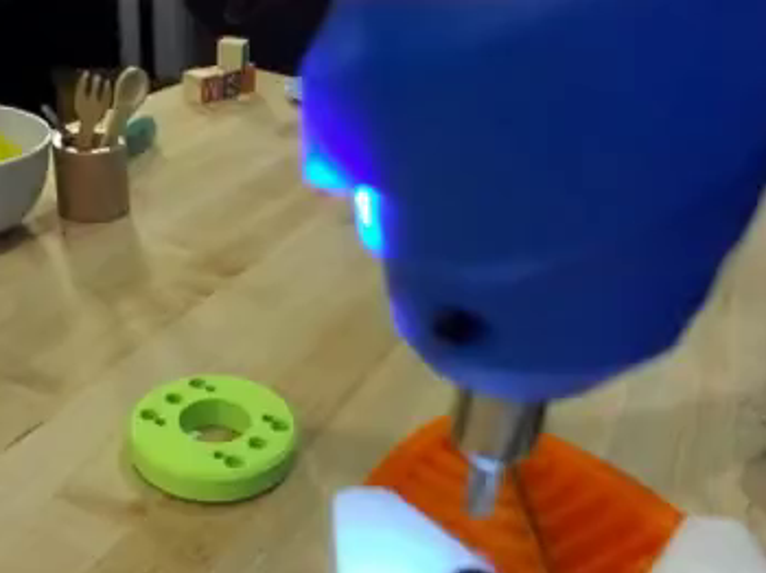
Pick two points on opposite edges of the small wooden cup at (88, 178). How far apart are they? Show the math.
Physical size ~ 5.6 cm
Edge pixels: (55, 178), (128, 178)
Size in pixels = 128 - 55 = 73 px
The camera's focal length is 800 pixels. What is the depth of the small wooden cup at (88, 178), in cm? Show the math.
Distance = focal length * physical size / size in pixels = 800 * 5.6 / 73 = 61.4 cm
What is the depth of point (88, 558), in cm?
36.5
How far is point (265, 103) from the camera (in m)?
0.949
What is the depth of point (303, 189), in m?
0.741
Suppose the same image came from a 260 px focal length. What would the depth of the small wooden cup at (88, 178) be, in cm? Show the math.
Distance = focal length * physical size / size in pixels = 260 * 5.6 / 73 = 19.9 cm
